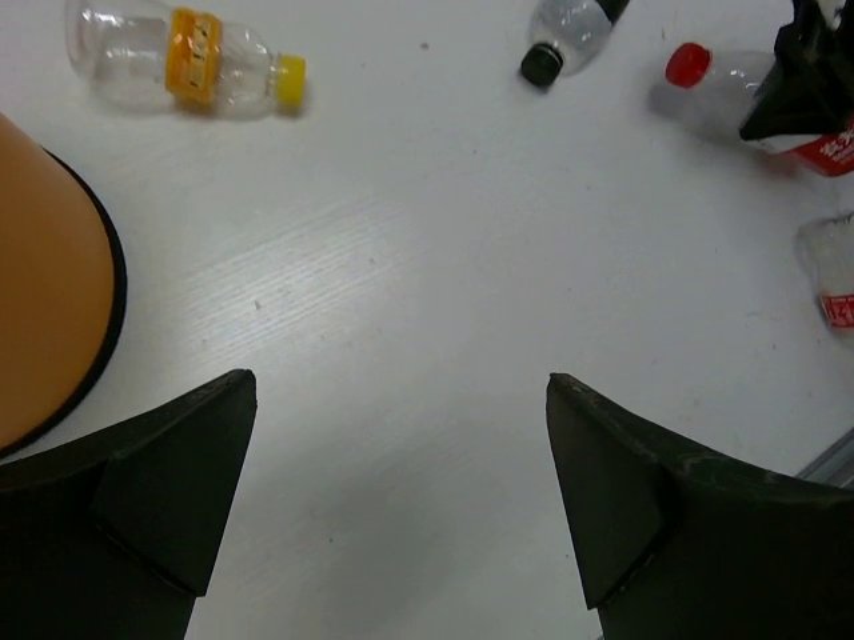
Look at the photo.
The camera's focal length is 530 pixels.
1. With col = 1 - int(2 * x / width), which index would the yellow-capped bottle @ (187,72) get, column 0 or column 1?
column 1
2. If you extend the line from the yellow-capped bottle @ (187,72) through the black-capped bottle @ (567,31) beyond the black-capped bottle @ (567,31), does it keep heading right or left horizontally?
right
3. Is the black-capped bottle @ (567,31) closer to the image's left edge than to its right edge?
no
